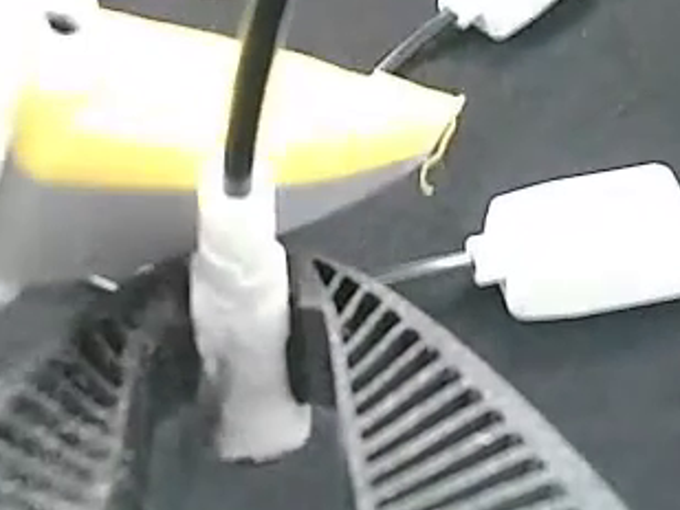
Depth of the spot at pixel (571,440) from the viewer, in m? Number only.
0.24
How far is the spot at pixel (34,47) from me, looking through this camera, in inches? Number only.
4
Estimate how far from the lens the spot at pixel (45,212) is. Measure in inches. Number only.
4
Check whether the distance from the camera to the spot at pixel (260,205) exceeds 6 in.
no
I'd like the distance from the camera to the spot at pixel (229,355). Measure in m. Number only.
0.12
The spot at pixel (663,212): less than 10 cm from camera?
no
